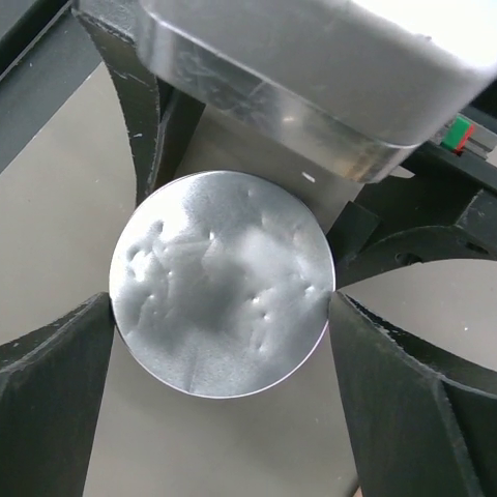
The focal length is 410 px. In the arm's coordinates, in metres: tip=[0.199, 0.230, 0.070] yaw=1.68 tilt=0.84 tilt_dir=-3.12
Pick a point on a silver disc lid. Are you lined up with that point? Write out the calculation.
Silver disc lid: pixel (223, 274)
Spot straight below the gripper: (222, 307)
Offset right in the picture ≈ -0.001 m
Offset up in the picture ≈ 0.012 m
Picture right, in the arm's axes = (cos(yaw), sin(yaw)) = (cos(1.68), sin(1.68)) = (-0.109, 0.994)
Picture up, in the arm's axes = (-sin(yaw), cos(yaw)) = (-0.994, -0.109)
Move = offset right × picture right + offset up × picture up = -0.001 × (-0.109, 0.994) + 0.012 × (-0.994, -0.109) = (-0.012, -0.002) m
Target = tip + move = (0.199, 0.230) + (-0.012, -0.002) = (0.187, 0.228) m
Length of the move = √((-0.012)² + (-0.002)²) = 0.012 m
Lined up (within 0.02 m)? 0.012 < 0.02, so yes
